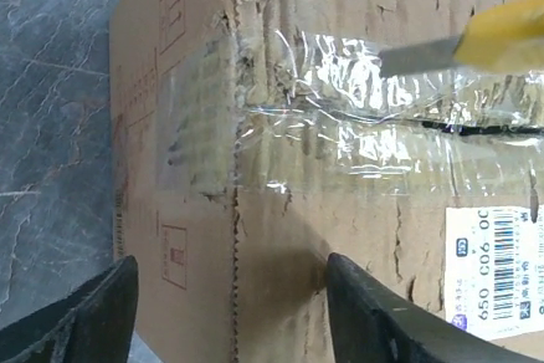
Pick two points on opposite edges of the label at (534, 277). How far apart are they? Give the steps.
Real size ≈ 4.5 cm
Edges: (532, 219), (536, 331)
Apparent size = sqrt((536 - 532)^2 + (331 - 219)^2) = 112 px
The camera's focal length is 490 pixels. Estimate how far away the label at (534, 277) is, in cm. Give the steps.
Distance from the camera = focal length * real size / apparent size = 490 * 4.5 / 112 = 19.7 cm
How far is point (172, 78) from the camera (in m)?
0.177
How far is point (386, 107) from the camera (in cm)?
15.8
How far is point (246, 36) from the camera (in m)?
0.135
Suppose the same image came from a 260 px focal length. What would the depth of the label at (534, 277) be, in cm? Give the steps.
Distance from the camera = focal length * real size / apparent size = 260 * 4.5 / 112 = 10.4 cm
